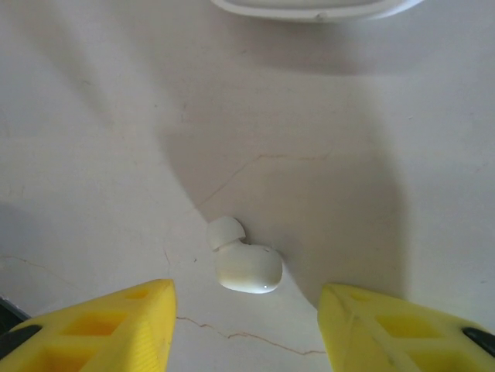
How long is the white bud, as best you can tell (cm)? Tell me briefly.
Around 3 centimeters, longest side.
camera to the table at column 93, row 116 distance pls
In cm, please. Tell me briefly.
Approximately 12 centimeters.
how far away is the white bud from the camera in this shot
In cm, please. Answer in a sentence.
It's roughly 9 centimeters from the lens.
